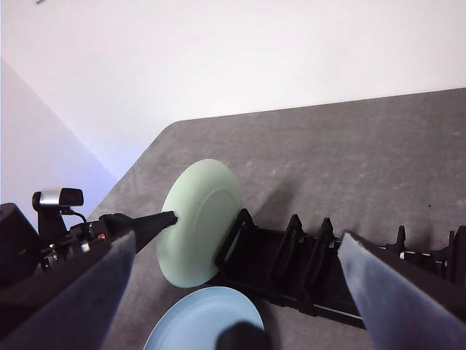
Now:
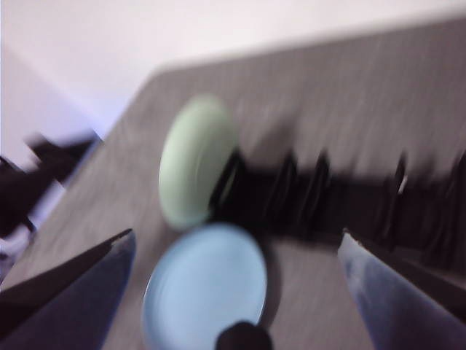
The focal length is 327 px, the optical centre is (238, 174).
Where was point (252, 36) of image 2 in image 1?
[261, 104]
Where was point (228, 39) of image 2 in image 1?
[239, 105]
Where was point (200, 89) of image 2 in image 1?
[210, 147]
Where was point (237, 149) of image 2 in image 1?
[242, 210]
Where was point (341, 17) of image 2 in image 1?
[345, 94]
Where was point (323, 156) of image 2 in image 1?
[326, 225]
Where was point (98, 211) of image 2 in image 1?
hidden
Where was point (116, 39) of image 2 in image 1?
[136, 97]
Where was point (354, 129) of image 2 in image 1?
[356, 199]
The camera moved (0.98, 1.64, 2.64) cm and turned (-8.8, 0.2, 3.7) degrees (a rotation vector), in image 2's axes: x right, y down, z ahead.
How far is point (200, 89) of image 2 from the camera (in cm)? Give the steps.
Same point in image 1: (210, 147)
Lens distortion: small
Corrected for the turn = (210, 147) rotated by (8.8, -0.2, -3.7) degrees = (205, 97)
Parallax in y = 97 - 89 = 8 px, too small to triangulate
Depth ≈ 84.3 cm
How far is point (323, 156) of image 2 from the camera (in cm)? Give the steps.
Same point in image 1: (326, 225)
Lens distortion: small
Corrected for the turn = (326, 225) rotated by (8.8, -0.2, -3.7) degrees = (325, 169)
Parallax in y = 169 - 156 = 13 px
Pixels from centre = 169 - 174 = -5 px
Depth = (focal length · move down - pixels from centre · move ahead) / parallax = (327 · 1.64 - (-5) · 2.64) / 13 = (536.28 - (-13.2)) / 13 = 549.48 / 13 = 42.3 cm
